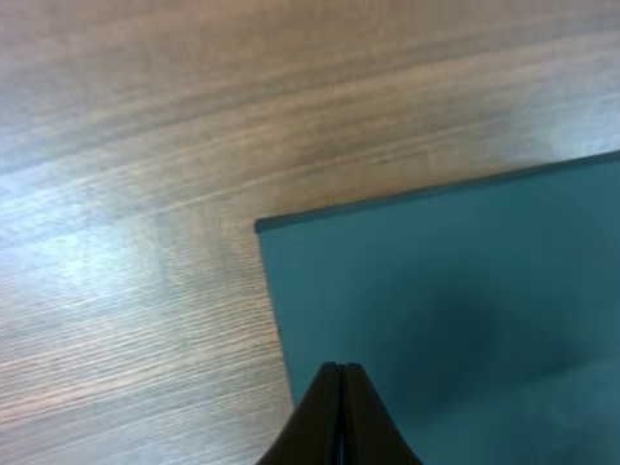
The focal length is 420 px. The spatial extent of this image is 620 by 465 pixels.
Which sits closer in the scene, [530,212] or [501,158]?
[530,212]

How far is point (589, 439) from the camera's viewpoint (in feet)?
0.603

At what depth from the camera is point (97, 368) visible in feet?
0.856

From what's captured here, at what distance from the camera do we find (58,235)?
25.6 cm

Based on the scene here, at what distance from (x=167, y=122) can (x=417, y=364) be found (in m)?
0.194

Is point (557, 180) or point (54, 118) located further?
point (54, 118)

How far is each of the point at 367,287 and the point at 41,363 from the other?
20.7 centimetres

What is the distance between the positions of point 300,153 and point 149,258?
110 millimetres

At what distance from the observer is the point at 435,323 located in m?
0.180

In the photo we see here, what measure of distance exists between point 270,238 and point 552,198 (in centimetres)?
12.5

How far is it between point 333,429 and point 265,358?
0.202 metres

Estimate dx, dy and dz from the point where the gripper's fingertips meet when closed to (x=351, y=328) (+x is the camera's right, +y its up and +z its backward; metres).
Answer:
(0.011, -0.007, -0.085)

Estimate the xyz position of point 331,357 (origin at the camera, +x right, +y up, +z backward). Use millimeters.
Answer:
(10, -54, -180)

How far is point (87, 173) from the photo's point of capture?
255mm

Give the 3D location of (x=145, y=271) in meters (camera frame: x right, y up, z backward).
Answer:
(-0.097, -0.024, -0.258)

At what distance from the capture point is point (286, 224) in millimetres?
177

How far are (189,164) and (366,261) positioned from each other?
13.4cm

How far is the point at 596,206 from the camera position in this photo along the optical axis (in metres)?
0.178

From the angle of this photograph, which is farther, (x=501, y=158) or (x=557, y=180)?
(x=501, y=158)

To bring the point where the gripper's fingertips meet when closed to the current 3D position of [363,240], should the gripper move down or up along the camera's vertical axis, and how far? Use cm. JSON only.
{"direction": "up", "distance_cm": 3.0}

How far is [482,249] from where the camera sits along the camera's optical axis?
17.8 centimetres

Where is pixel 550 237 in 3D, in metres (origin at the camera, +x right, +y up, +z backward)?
(0.108, -0.002, -0.178)

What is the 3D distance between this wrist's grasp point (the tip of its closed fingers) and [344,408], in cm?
2.3

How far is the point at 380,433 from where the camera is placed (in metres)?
0.062

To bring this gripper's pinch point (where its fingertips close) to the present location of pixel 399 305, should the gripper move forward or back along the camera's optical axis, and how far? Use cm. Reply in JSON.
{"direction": "forward", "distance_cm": 8.4}
